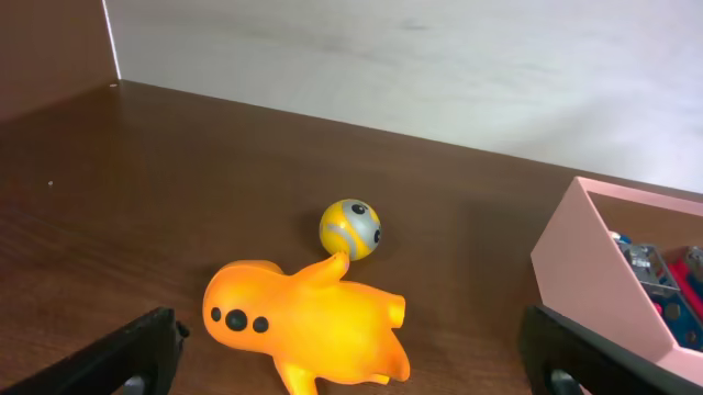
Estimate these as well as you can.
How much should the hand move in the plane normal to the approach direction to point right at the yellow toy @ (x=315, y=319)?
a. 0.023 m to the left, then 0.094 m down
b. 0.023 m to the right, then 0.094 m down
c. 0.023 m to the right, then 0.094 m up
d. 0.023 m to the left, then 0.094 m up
a. 0.023 m to the left, then 0.094 m down
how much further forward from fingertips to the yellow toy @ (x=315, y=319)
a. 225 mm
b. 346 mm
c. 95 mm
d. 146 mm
c. 95 mm
